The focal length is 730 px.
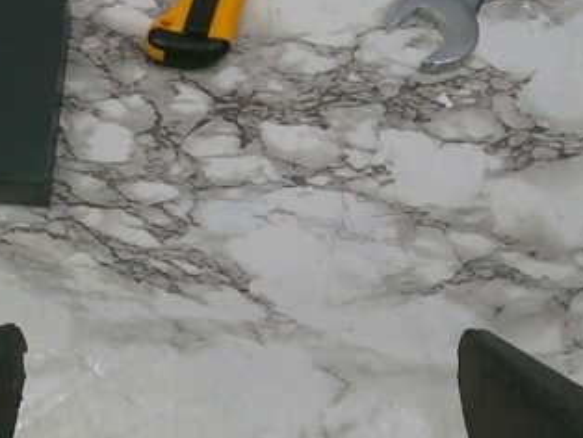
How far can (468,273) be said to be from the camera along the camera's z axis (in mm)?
348

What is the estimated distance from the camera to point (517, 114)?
388 millimetres

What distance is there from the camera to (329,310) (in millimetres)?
327

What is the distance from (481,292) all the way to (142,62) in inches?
7.77

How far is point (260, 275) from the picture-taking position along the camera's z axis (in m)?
0.33

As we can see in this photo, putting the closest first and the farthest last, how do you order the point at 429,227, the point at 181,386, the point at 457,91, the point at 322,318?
the point at 181,386
the point at 322,318
the point at 429,227
the point at 457,91

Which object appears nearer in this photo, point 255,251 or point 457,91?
point 255,251

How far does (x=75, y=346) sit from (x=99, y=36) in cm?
15.3

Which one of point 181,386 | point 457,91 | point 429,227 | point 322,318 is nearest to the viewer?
point 181,386

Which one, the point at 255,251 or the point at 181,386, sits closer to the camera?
the point at 181,386

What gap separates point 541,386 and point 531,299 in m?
0.25

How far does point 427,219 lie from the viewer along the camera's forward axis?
35.5 cm

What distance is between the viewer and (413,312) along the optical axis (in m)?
0.34

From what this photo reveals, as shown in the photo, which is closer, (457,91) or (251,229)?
(251,229)

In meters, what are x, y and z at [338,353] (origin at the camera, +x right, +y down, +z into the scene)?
(0.021, 0.060, 0.321)

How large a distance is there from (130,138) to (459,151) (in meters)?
0.16

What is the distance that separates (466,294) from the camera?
34.4 cm

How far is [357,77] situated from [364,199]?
68mm

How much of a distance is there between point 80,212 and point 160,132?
0.05m

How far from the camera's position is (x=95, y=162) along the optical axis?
33.2 centimetres

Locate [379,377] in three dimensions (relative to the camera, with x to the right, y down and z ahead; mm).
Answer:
(39, 70, 321)

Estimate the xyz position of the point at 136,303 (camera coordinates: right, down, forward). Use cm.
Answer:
(-6.7, 3.7, 31.2)

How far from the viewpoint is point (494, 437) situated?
0.12 metres
